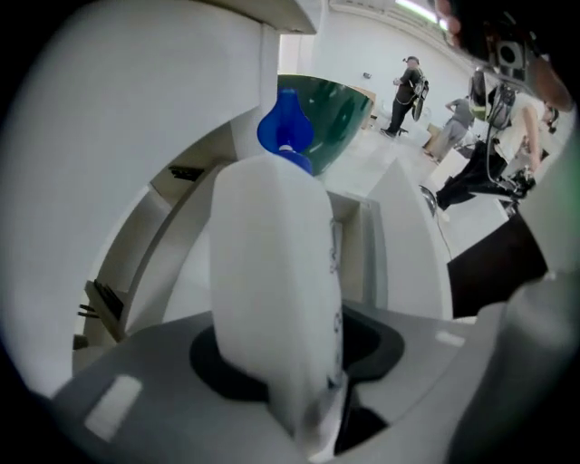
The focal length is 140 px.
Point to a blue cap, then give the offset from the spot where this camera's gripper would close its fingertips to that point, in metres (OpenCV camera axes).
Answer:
[285, 132], offset (-0.014, -0.129, -0.019)

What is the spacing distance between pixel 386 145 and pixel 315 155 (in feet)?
5.890

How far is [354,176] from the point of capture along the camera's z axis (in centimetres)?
115.9

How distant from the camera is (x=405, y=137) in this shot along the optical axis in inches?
81.67

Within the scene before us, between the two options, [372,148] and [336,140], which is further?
[372,148]

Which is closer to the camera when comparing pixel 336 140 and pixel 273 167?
pixel 273 167

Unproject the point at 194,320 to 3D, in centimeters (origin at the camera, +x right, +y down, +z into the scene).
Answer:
(-5.1, 4.6, 5.4)

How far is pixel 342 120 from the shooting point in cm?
51.5

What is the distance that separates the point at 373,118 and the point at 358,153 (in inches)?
87.25

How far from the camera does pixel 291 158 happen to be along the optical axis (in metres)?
0.079

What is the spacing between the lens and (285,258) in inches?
1.84

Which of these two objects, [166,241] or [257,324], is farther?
[166,241]

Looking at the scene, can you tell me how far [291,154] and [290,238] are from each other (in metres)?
0.060

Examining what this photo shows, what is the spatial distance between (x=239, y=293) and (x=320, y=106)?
684 mm

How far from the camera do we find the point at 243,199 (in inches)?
1.96

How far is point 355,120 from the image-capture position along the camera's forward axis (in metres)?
0.551

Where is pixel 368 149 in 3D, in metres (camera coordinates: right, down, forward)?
(0.965, -1.041, 1.460)

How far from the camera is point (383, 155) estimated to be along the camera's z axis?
1456 mm

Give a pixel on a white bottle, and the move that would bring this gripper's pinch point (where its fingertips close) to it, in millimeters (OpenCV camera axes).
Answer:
(271, 291), offset (-15, -32, -64)
